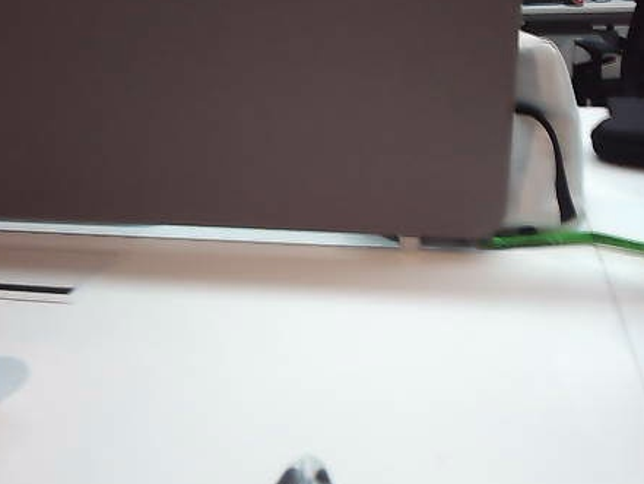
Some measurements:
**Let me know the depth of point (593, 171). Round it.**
About 37 in

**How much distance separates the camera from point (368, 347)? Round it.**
About 22 in

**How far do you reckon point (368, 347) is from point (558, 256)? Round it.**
About 10 in

